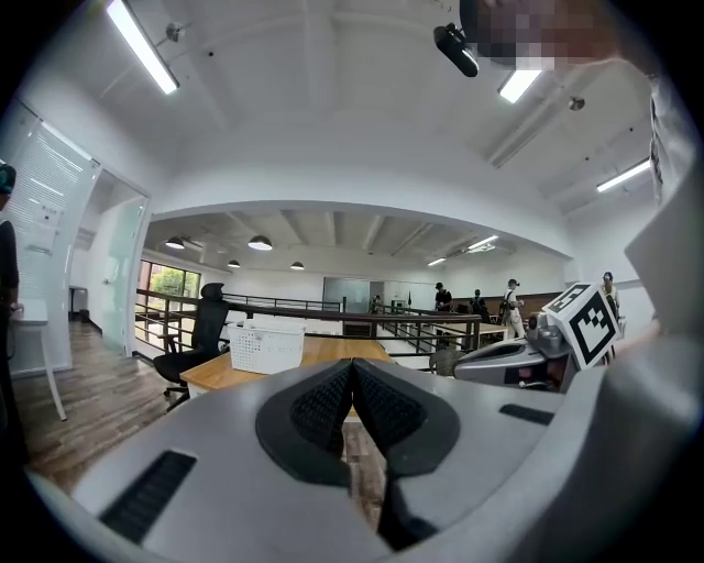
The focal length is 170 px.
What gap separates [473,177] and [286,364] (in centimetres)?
312.7

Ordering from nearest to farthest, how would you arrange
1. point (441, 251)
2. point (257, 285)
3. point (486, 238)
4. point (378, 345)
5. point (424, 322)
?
point (378, 345)
point (424, 322)
point (486, 238)
point (441, 251)
point (257, 285)

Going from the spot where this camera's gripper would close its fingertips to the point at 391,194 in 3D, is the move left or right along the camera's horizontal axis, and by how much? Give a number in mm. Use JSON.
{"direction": "right", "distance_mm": 468}

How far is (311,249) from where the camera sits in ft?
21.928

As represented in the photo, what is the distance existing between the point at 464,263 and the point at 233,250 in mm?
9624

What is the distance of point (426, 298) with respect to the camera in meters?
6.414

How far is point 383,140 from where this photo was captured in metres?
1.858

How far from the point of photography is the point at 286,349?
27.20 inches

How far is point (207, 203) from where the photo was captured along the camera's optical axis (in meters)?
1.618

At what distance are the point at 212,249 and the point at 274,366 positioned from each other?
251.64 inches

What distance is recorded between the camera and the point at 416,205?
175.8 centimetres

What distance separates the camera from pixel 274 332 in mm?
678

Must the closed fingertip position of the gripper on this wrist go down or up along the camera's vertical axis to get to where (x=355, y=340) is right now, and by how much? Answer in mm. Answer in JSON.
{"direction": "down", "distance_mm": 499}

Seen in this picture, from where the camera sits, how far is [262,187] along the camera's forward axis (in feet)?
5.511

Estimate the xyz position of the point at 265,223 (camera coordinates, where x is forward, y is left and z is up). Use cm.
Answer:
(529.2, 292.0, 194.1)

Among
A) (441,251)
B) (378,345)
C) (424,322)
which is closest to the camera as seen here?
(378,345)

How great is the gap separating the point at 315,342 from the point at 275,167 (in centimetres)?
204.8

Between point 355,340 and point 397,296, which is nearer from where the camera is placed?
point 355,340

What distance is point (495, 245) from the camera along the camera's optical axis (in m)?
3.870

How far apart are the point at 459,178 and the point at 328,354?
8.853ft

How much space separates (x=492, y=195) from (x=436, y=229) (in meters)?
2.893

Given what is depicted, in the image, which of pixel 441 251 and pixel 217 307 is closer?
pixel 217 307

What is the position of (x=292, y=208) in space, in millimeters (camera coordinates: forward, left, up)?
(1814, 675, 836)

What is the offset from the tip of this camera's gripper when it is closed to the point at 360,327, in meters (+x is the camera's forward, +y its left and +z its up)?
(6.233, -0.411, -1.821)

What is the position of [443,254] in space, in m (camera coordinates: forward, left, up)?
(5.810, -3.591, 0.945)

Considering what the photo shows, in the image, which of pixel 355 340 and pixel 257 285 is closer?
pixel 355 340

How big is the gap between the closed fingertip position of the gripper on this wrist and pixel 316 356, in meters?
0.988
